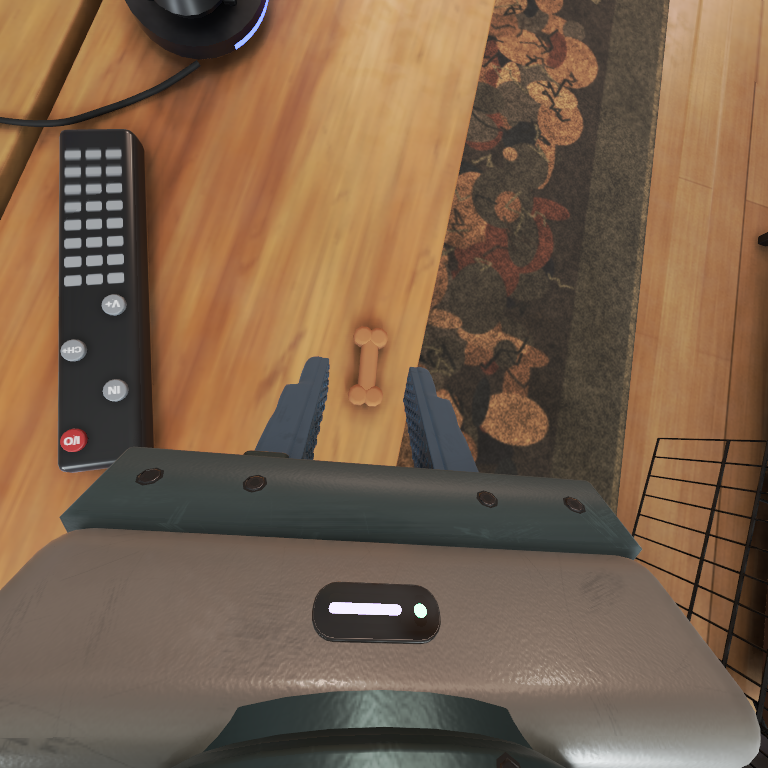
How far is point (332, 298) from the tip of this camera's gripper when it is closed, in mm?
92

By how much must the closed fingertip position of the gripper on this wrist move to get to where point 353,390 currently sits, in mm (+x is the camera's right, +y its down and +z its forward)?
(-12, 7, 48)

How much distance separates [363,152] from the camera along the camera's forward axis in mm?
248

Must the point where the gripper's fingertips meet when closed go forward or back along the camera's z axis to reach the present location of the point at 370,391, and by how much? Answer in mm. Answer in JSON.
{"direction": "forward", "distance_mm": 49}

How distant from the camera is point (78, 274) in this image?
0.196 metres

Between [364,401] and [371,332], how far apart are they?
0.047 m

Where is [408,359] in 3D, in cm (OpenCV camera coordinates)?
(1.7, -1.7, 22.8)

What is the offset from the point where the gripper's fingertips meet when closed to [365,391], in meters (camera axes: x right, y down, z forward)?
(-0.004, 0.007, 0.049)

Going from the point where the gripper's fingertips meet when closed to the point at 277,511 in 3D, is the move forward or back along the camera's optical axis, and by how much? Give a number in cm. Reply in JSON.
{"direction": "back", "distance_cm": 10.1}

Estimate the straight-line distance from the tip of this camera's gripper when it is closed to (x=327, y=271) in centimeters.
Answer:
10.8

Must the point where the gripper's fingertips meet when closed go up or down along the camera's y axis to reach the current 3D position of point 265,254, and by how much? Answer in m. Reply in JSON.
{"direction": "up", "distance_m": 0.089}

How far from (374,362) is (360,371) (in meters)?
0.011

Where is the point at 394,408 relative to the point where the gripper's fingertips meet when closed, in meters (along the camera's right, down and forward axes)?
(0.015, 0.019, 0.059)

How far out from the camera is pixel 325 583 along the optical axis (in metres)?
0.051

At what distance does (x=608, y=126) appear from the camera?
81.9 cm

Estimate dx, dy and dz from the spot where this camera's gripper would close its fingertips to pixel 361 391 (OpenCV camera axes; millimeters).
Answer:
(-7, 7, 48)

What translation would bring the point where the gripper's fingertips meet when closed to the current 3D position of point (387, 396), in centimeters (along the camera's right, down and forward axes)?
(1.1, 1.1, 5.9)

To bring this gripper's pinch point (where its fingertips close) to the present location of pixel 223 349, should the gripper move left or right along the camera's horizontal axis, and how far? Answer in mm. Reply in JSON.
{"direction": "left", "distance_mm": 99}

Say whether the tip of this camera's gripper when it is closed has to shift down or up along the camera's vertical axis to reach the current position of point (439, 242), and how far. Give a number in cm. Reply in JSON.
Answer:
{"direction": "up", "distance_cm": 10.4}
